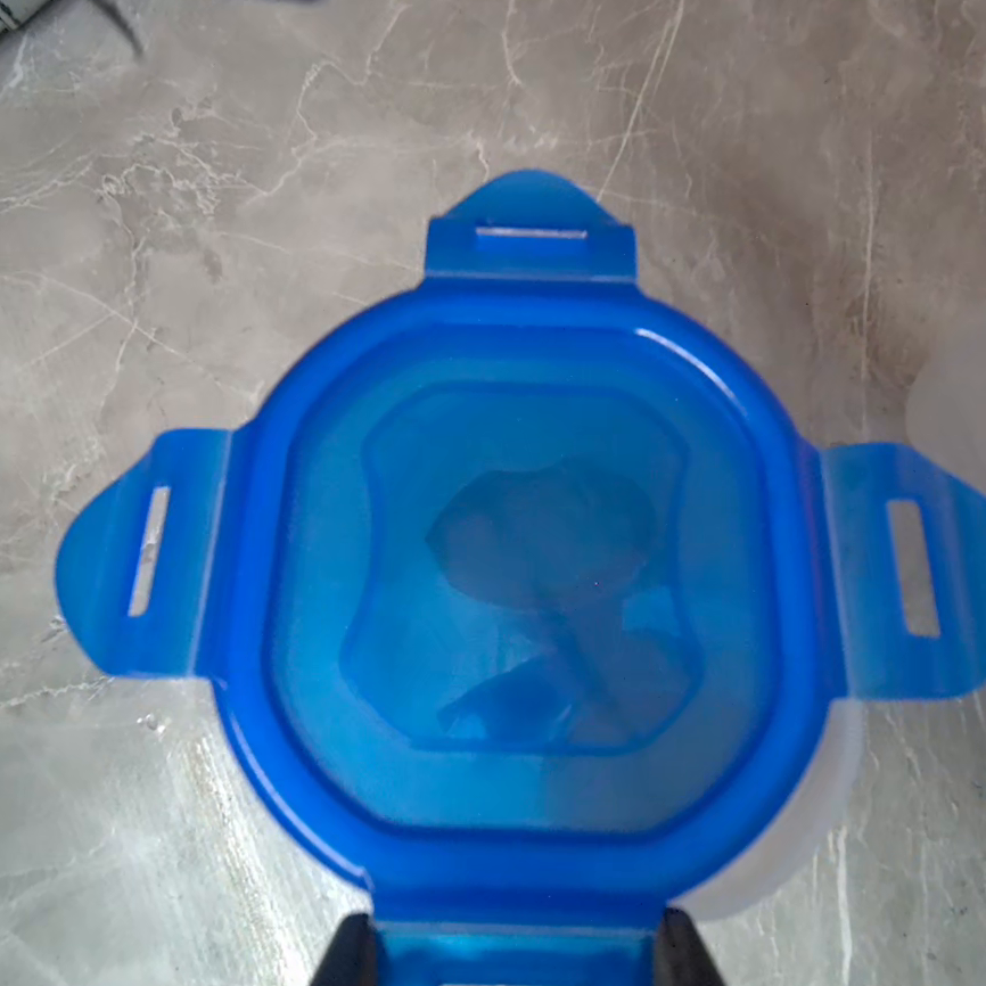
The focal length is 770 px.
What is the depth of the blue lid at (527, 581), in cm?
9.7
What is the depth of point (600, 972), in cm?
9.0
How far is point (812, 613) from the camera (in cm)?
9.7
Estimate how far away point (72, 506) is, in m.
0.273
